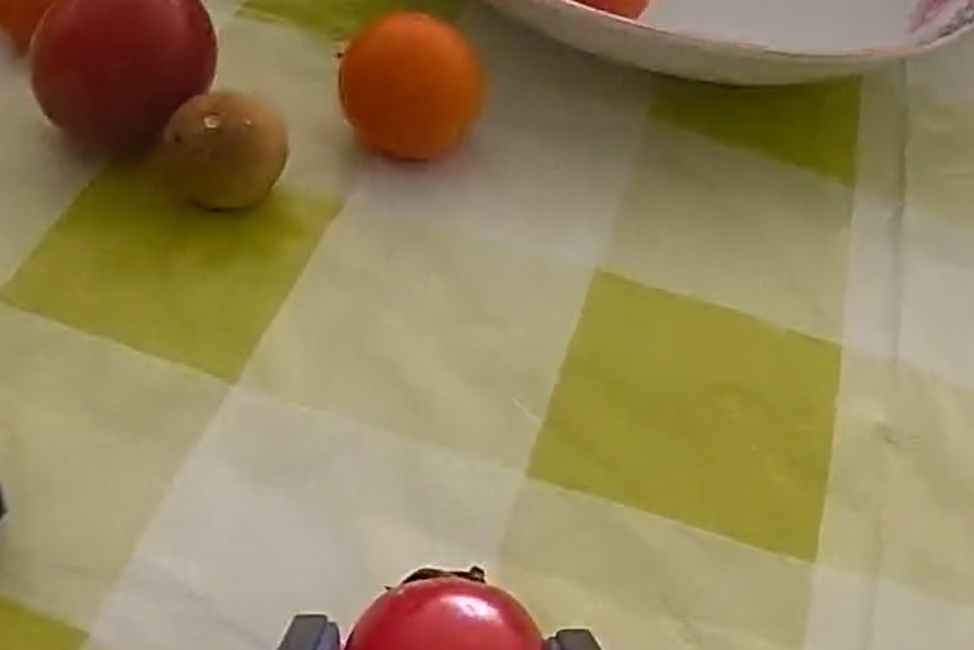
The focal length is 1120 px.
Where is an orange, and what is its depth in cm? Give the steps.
Position in the image: (407, 80)
Opposite edges: (411, 12), (411, 161)
Apparent size = 161 - 12 = 149 px
Real size ≈ 3.3 cm
Depth = focal length * real size / apparent size = 1120 * 3.3 / 149 = 24.8 cm
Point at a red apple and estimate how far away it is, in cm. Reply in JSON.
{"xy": [124, 45], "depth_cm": 21.7}
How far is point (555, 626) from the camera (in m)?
0.179
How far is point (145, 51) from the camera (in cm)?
21.9
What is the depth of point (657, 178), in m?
0.254
